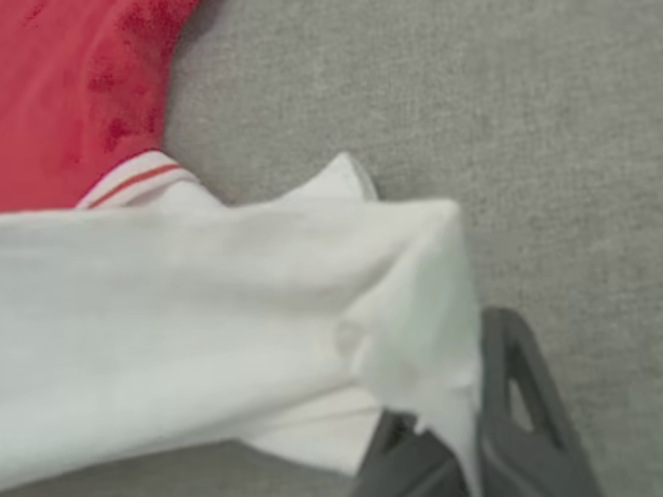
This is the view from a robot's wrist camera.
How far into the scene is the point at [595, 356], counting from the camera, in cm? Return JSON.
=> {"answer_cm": 13.5}
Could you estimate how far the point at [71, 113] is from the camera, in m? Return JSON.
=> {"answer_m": 0.230}
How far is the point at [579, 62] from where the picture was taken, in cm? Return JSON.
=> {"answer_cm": 17.5}
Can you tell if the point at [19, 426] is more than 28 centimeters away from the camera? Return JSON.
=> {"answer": false}
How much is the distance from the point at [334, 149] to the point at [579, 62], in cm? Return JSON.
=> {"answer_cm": 6.2}
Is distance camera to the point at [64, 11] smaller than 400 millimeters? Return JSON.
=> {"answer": true}
